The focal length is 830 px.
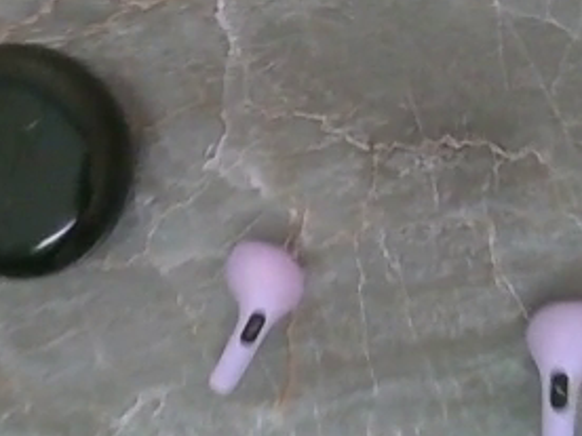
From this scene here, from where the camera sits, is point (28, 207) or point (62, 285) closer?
point (28, 207)

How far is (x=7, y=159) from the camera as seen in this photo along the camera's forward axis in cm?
16.0

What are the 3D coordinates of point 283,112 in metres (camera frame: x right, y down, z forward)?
(-0.002, -0.022, 0.170)

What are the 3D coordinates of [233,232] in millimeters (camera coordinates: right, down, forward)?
(-12, 3, 173)

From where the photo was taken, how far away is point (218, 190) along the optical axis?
6.82 inches

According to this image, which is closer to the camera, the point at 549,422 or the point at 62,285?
the point at 549,422

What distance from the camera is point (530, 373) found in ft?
0.543

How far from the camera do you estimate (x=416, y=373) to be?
0.554 feet

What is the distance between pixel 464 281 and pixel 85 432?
0.089 metres

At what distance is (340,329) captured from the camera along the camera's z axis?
17.1cm

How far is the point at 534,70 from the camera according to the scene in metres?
0.162

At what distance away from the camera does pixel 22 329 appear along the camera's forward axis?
0.183 metres

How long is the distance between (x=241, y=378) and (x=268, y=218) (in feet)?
0.114

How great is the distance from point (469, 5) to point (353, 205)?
0.147 ft

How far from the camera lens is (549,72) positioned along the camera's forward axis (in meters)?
0.161

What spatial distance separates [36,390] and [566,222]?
118 millimetres

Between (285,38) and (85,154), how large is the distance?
0.047m

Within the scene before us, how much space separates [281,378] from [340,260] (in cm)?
2.8

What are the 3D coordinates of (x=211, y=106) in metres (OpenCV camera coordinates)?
(-0.017, -0.023, 0.172)

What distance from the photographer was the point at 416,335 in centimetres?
16.9
